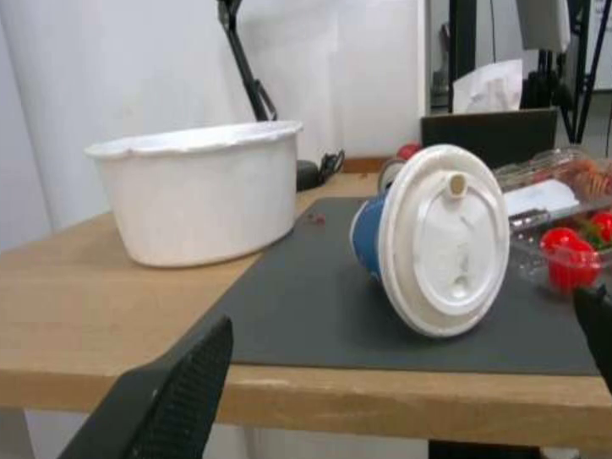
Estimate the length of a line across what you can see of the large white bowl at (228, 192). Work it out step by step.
Real span ≈ 17.9 cm
Edges: (112, 208), (295, 183)
Span in pixels = √((295 − 112)² + (208 − 183)²) = 185 px
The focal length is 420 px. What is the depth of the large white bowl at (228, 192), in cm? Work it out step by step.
Depth = focal length × real span ÷ span in pixels = 420 × 17.9 ÷ 185 = 40.6 cm
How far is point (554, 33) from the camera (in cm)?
124.2
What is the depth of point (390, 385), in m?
0.228
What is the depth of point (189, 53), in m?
0.849
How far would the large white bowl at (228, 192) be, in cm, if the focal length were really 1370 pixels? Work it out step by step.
Depth = focal length × real span ÷ span in pixels = 1370 × 17.9 ÷ 185 = 132.6 cm
